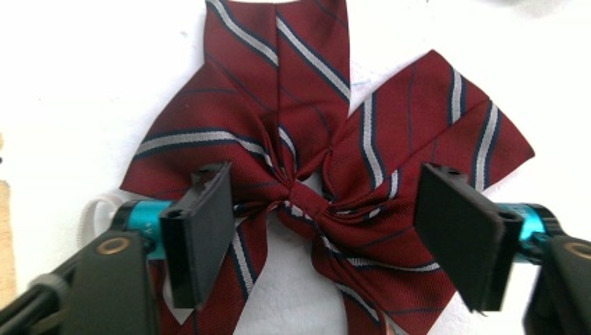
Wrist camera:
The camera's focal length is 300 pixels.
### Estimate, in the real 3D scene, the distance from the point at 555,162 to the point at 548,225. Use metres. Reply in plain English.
Straight line: 0.089m.

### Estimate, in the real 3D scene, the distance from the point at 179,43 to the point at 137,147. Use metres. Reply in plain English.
Straight line: 0.048m.

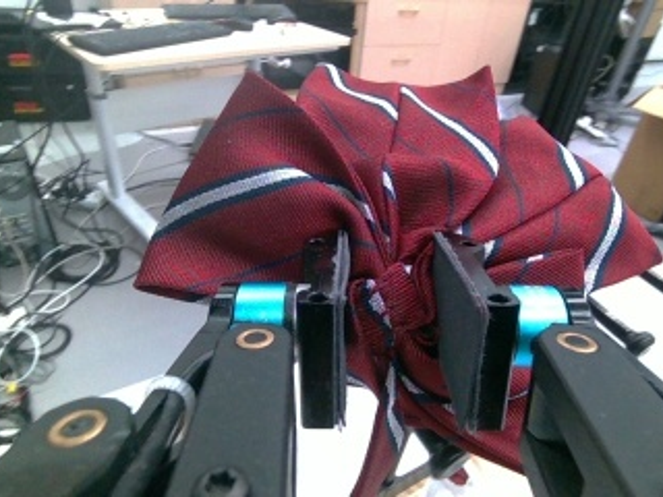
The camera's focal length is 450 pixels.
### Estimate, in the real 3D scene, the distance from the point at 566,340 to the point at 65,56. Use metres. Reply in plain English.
Straight line: 2.623m.

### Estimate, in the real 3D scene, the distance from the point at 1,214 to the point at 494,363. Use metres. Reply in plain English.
Straight line: 1.548m.

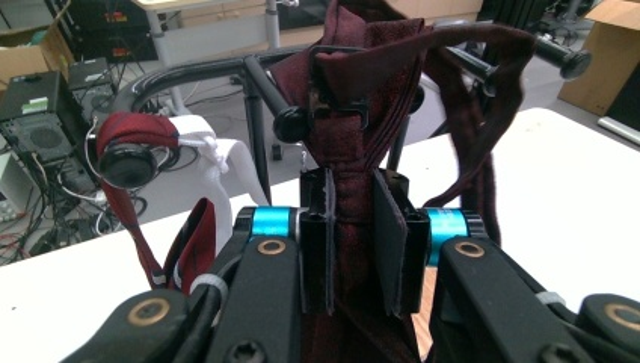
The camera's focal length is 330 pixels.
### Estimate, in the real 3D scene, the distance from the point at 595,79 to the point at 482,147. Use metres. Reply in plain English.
Straight line: 2.133m.

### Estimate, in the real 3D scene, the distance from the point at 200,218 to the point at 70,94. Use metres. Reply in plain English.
Straight line: 1.460m.

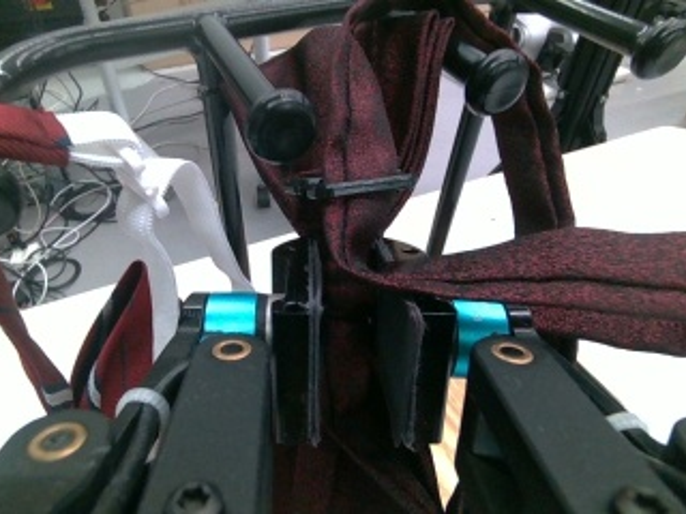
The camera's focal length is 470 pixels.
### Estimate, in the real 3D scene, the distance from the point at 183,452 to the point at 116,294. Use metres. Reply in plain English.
Straight line: 0.095m.

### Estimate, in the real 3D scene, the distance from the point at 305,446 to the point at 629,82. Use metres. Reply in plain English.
Straight line: 2.547m.

